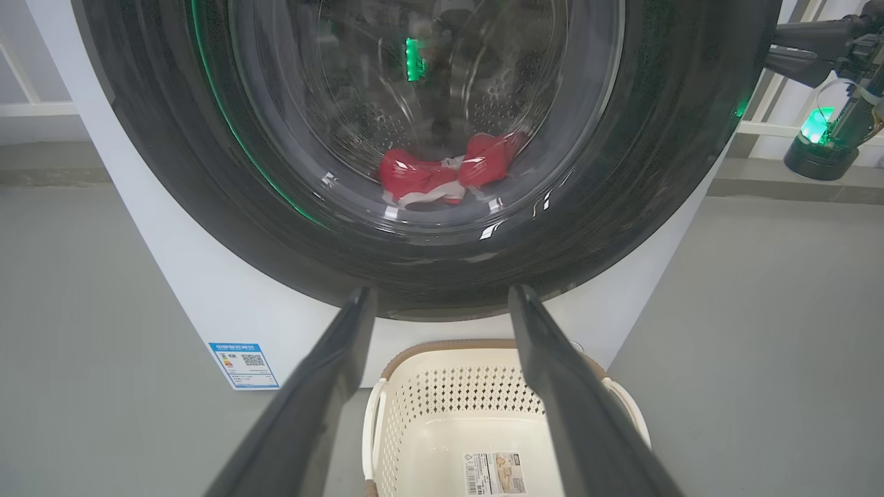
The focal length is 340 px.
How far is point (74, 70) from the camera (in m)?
0.239
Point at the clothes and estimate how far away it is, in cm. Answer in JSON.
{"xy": [422, 177], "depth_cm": 38.0}
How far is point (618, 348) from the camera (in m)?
0.484
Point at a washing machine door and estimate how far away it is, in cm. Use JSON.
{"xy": [173, 179], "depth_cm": 25.8}
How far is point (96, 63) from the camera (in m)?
0.206
